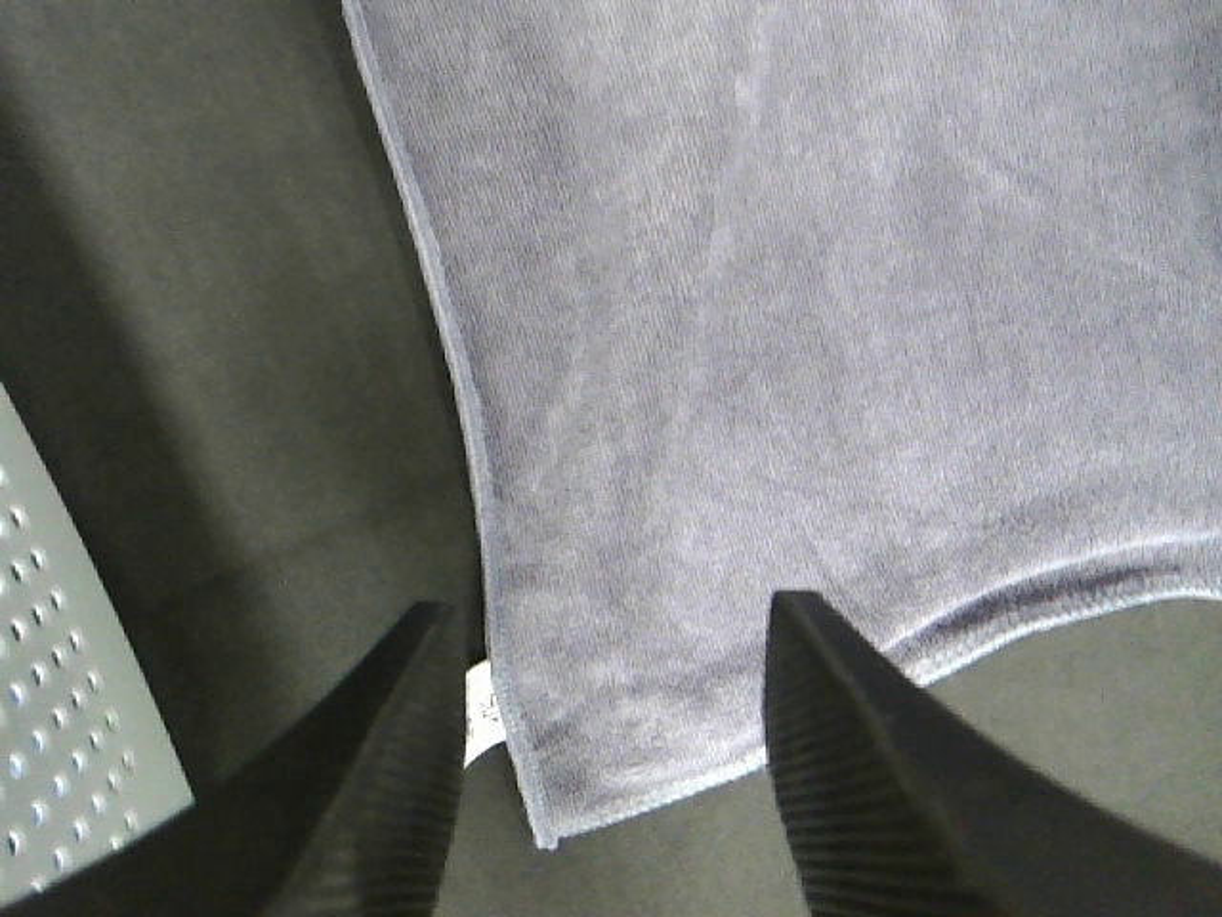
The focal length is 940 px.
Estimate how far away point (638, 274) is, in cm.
26.0
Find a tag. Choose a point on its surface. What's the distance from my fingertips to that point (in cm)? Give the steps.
Where the fingertips would meet: pixel (606, 665), depth ≈ 12.1 cm
Tag: pixel (482, 698), depth ≈ 26.6 cm
Forward = object depth - fingertip depth = 26.6 - 12.1 = 14.5 cm
Right of the fingertips ≈ -3.5 cm
Down from the fingertips ≈ 4.7 cm
Straight-line distance = sqrt(forward^2 + right^2 + down^2) = sqrt(14.5^2 + (-3.5)^2 + 4.7^2) = 15.6 cm
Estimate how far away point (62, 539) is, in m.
0.232
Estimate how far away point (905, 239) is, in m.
0.269
